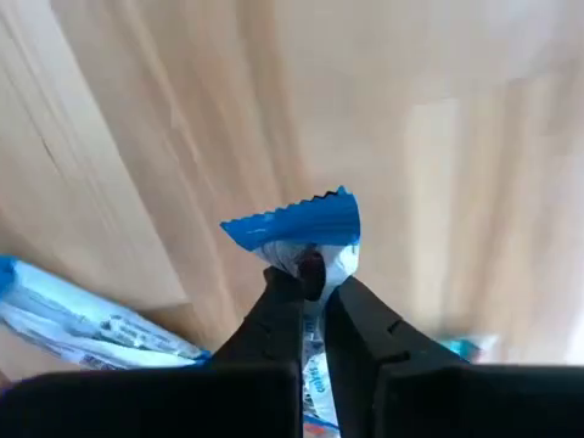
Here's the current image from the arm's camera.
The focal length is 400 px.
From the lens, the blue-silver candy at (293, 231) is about 9.8 centimetres away.
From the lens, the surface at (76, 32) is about 9.9 centimetres away.
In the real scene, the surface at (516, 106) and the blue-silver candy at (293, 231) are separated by 8.4 centimetres, point to point.
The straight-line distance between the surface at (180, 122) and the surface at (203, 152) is 1.1 centimetres.
